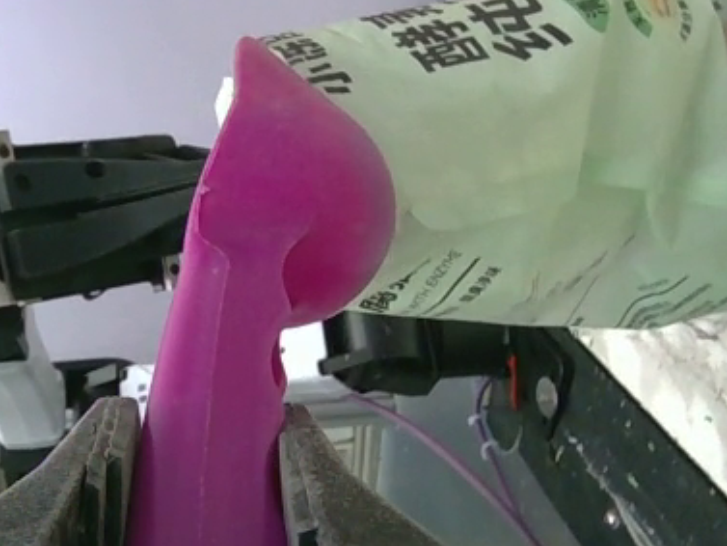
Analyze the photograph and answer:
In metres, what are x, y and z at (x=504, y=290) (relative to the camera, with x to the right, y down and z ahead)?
(0.050, 0.007, 0.315)

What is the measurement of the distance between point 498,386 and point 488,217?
460 millimetres

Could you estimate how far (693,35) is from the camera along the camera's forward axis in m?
0.303

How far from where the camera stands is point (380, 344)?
62.7 cm

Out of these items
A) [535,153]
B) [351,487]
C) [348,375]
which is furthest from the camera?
[348,375]

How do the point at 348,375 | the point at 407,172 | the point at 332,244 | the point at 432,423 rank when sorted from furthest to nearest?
the point at 432,423 > the point at 348,375 > the point at 407,172 > the point at 332,244

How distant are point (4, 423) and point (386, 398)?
1.665 ft

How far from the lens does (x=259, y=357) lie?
5.40 inches

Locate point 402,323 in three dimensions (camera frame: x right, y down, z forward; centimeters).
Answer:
(2.7, 3.8, 63.8)

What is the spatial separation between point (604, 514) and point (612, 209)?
0.315 m

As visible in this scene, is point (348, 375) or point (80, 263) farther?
point (348, 375)

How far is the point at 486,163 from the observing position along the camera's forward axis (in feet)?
0.904

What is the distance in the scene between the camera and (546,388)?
2.058 feet

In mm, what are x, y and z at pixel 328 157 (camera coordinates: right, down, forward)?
(-8, -26, 190)

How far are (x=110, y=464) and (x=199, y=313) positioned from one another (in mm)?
44

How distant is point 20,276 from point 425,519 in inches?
26.24

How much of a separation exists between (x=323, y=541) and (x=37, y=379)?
0.546m

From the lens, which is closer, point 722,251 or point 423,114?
point 423,114

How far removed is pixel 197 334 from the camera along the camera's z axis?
140 millimetres

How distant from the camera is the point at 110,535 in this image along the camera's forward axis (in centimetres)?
9.8

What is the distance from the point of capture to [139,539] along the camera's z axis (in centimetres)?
10.5

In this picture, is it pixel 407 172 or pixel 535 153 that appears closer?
pixel 407 172

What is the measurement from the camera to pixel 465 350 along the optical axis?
0.670 metres
